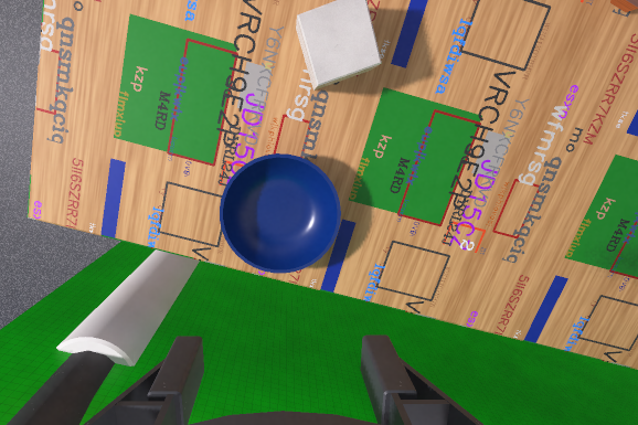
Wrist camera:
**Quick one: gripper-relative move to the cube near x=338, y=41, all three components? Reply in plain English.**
Approximately 0.040 metres to the right, 0.126 metres up and 0.210 metres forward.

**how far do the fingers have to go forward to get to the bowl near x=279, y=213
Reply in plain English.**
Approximately 0.256 metres.

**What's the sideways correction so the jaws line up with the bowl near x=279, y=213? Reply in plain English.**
0.002 metres to the left, approximately.

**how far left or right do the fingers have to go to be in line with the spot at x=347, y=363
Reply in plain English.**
That's 0.080 metres to the right.

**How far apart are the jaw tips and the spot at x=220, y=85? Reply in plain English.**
I estimate 0.283 metres.

